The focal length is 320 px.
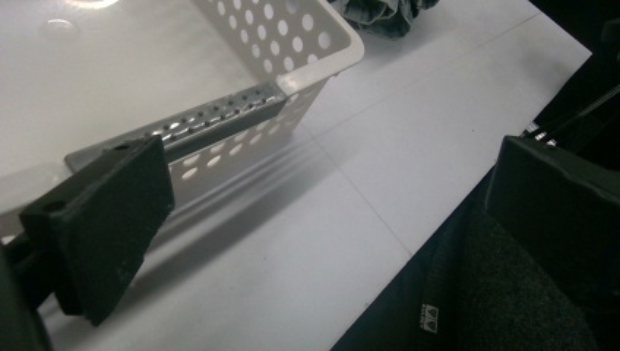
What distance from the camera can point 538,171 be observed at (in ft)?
0.243

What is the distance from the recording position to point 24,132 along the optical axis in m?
0.165

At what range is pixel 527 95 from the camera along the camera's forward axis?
1.260ft

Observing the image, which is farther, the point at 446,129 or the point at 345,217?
the point at 446,129

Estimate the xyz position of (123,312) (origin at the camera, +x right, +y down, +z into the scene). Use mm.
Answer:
(-86, 63, 144)

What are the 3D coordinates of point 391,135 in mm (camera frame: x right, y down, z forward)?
(67, -34, 265)

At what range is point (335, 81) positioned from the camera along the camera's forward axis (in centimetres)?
27.4

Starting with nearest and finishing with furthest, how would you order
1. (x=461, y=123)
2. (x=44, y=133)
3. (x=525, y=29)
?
(x=44, y=133) → (x=461, y=123) → (x=525, y=29)

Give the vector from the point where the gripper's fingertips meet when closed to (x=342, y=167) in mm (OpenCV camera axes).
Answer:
(19, -1, 123)

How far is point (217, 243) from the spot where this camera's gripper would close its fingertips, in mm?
96

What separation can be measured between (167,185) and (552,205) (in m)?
0.093

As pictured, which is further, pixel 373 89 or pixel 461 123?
pixel 461 123

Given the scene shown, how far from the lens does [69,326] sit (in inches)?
5.33

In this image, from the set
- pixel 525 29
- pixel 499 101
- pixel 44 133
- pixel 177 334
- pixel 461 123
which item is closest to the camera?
pixel 177 334

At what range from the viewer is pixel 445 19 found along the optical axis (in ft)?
1.320

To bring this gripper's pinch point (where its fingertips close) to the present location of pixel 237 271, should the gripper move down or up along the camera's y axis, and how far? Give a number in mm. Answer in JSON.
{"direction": "down", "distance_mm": 56}

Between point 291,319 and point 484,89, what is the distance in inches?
12.85

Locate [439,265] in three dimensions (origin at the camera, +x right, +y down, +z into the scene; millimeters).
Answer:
(106, 73, 259)

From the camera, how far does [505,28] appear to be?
453 millimetres

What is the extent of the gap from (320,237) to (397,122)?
13.4cm

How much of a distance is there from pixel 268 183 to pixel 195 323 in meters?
0.089

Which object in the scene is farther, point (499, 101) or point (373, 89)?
point (499, 101)

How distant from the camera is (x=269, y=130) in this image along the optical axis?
0.191 meters

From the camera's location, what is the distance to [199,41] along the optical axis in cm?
23.7

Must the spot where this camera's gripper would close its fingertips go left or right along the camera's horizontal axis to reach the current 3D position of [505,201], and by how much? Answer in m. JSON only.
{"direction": "right", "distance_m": 0.048}

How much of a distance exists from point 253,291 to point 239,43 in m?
0.174

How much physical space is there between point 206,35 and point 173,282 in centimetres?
18.2
